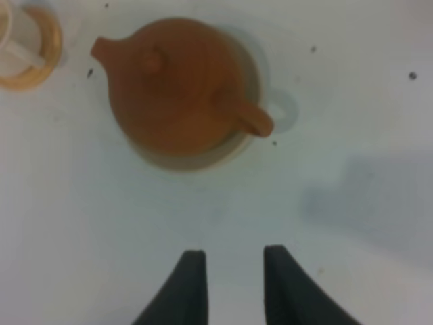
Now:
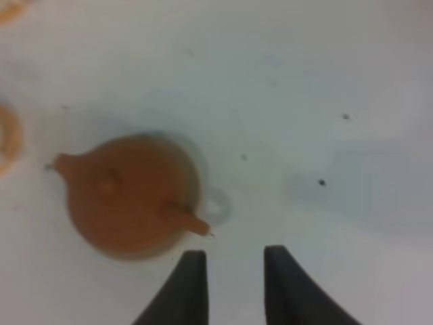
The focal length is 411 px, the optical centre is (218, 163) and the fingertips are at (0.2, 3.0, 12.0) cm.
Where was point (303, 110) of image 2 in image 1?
out of view
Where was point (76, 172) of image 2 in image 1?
[116, 59]
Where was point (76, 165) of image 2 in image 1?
[116, 51]
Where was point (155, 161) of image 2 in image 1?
[207, 44]
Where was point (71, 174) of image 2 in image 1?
[111, 61]
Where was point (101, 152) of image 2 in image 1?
[145, 34]
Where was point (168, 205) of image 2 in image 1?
[223, 92]
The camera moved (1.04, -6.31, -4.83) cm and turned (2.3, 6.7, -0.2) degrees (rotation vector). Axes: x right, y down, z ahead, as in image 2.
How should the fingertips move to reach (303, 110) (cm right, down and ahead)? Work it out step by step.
Same point in image 1: out of view, so can't triangulate
Estimated depth ≈ 35.5 cm
Right of the camera = (x - centre x) * depth / focal length = (303 - 218) * 35.5 / 411 = 7.3 cm
Down from the camera = (y - centre y) * depth / focal length = (110 - 163) * 35.5 / 411 = -4.6 cm
From the fingertips = (right, down, depth) - fingertips = (7.3, -4.6, 35.5) - (0.2, 3.0, 12.0) = (7.1, -7.6, 23.5) cm
Between the fingers? no
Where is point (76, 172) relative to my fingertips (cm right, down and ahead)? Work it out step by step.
Same point in image 1: (116, 59)
Lens distortion: small
Without the rotation = (116, 59) rotated by (-2.3, -6.7, 0.2) degrees = (65, 72)
Shift in y = 72 - 172 = -100 px
Pixels from centre = 72 - 163 = -91 px
Depth = (focal length * move down - pixels from centre * move ahead) / shift = (411 * (-6.31) - (-91) * (-4.83)) / (-100) = (-2593.41 - 439.53) / (-100) = -3032.94 / (-100) = 30.3 cm
Right of the camera = (x - centre x) * depth / focal length = (76 - 218) * 30.3 / 411 = -10.5 cm
Down from the camera = (y - centre y) * depth / focal length = (172 - 163) * 30.3 / 411 = 0.7 cm
From the fingertips = (right, down, depth) - fingertips = (-10.5, 0.7, 30.3) - (0.2, 3.0, 12.0) = (-10.7, -2.3, 18.3) cm
Between the fingers? no
